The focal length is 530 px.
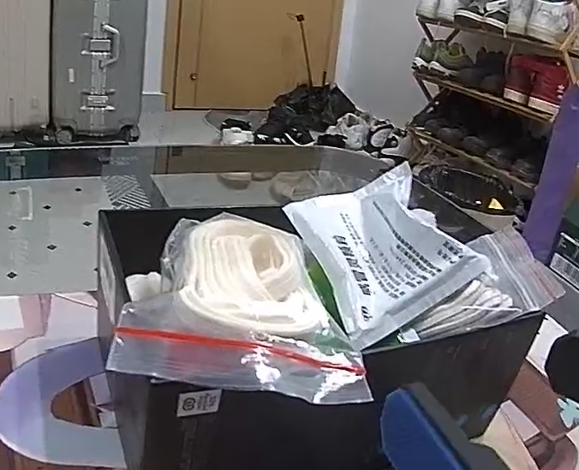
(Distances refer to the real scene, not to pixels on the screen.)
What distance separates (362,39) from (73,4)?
5.005 ft

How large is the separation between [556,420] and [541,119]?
1.418 metres

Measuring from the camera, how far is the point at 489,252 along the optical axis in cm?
23.6

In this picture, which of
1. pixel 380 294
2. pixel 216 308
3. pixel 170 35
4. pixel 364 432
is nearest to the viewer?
pixel 216 308

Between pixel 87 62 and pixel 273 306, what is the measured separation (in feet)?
5.965

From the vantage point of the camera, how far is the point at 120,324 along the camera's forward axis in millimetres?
150

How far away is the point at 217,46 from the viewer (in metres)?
2.423

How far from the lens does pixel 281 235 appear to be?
0.725 feet

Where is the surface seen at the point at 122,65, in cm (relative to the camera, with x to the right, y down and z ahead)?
(-59.1, -62.6, 178.2)

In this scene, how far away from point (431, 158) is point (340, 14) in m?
1.164

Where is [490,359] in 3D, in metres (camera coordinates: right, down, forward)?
(0.088, 0.051, 0.210)

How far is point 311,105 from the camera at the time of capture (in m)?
2.389

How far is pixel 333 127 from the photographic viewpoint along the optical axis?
230.5 cm

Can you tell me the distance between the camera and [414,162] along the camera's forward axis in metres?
1.997

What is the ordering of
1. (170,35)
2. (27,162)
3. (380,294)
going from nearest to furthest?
(380,294) → (27,162) → (170,35)

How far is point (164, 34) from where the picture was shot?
7.483 ft

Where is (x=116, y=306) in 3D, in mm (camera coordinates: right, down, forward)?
(-64, 27, 187)

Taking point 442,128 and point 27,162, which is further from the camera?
point 442,128

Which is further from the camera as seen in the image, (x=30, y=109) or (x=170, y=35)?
(x=170, y=35)

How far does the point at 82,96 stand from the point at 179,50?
729mm

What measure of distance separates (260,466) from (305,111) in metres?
2.290

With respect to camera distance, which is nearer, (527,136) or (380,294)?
(380,294)

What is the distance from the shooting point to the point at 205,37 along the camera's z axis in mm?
2372
